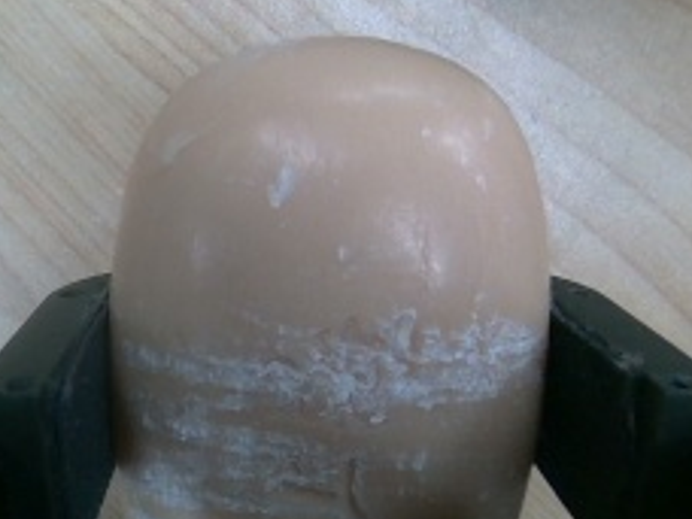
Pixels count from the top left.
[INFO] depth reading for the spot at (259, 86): 7.7 cm
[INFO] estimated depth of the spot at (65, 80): 11.4 cm
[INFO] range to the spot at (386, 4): 11.9 cm
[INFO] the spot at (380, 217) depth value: 7.3 cm
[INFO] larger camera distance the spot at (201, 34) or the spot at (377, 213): the spot at (201, 34)
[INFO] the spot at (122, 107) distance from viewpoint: 11.6 cm
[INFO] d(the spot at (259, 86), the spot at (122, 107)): 5.0 cm
